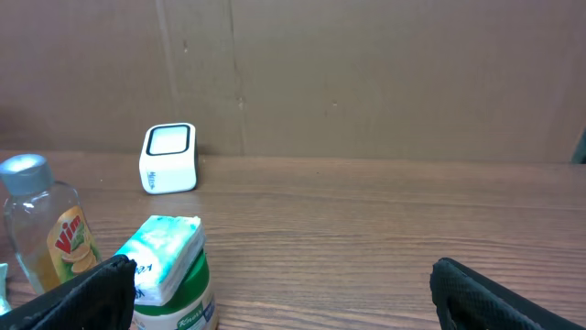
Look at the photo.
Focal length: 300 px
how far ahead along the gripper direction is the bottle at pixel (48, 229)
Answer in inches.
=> 5.2
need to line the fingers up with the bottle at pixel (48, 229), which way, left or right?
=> left
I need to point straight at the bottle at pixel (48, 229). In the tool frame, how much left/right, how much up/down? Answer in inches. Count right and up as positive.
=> (-8.2, -3.3)
